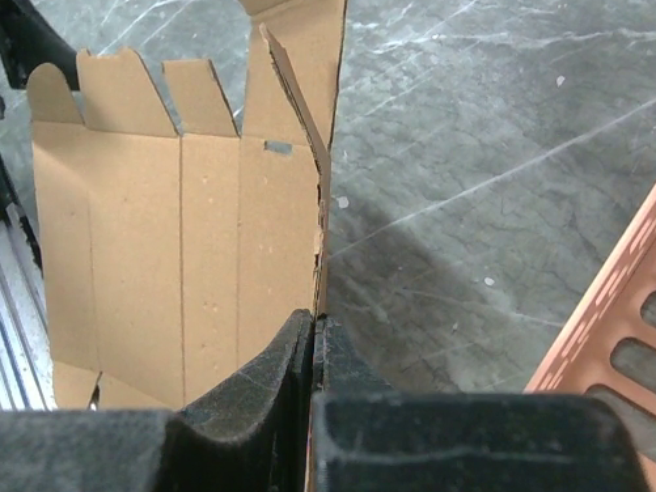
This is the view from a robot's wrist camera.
Operator: How far does the camera sit from point x=402, y=210 in centimetres?
Robot: 28.5 cm
Operator: Determine the additional camera distance of point x=56, y=200 over point x=189, y=151. I need it in centimetres.
Robot: 7.6 cm
Operator: Which would the camera see as farther away: point x=646, y=16 or the sheet @ x=170, y=250?
Robot: the sheet @ x=170, y=250
